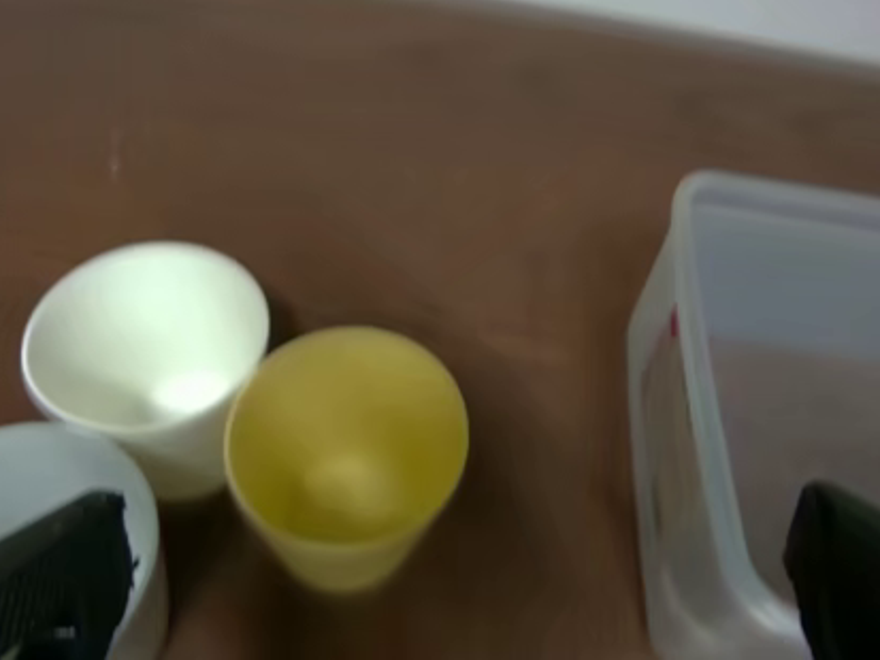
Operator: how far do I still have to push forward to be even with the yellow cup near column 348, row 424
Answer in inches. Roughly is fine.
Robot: 6
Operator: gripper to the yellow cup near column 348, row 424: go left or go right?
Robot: left
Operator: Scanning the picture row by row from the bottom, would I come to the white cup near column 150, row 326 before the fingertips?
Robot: no
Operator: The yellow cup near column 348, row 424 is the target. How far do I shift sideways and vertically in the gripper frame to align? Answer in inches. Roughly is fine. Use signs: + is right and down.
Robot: [-2, 4]
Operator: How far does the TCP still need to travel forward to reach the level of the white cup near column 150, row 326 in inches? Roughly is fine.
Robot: 7
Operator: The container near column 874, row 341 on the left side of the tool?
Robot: no
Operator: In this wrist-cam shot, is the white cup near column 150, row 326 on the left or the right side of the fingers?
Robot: left
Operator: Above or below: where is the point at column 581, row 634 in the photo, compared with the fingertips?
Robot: below
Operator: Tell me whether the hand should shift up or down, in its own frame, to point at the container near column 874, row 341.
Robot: down
